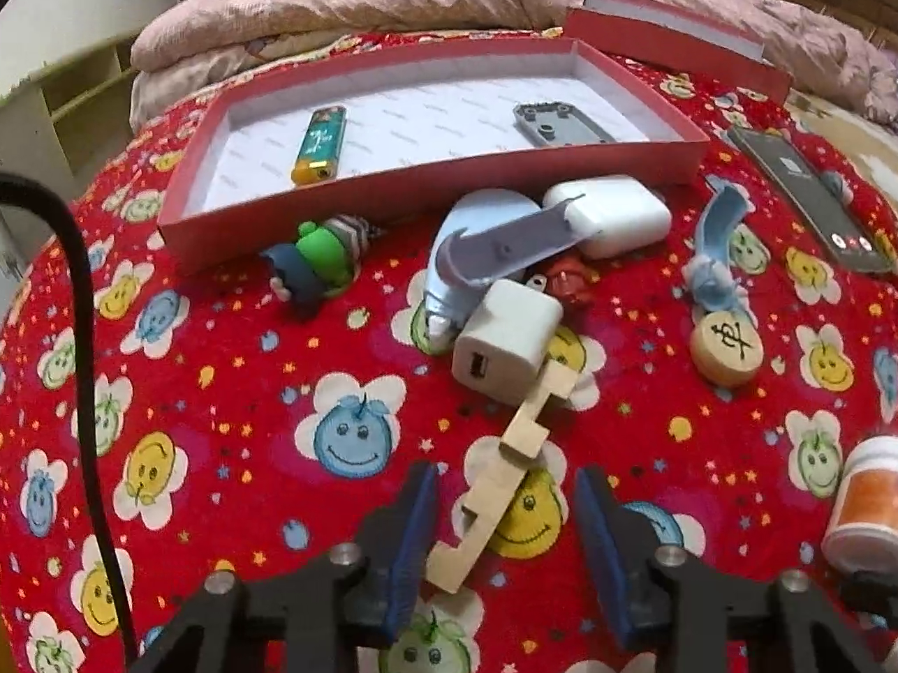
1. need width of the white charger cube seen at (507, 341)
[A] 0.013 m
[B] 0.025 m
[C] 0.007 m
B
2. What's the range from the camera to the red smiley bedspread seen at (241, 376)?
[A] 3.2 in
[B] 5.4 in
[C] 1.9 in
B
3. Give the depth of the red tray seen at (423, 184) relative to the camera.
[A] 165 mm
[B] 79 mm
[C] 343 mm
A
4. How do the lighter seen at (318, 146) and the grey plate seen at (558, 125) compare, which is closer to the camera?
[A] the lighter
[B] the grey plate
A
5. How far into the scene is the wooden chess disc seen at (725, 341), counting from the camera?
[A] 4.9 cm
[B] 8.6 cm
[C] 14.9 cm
C
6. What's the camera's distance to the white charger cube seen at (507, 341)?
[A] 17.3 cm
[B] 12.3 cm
B
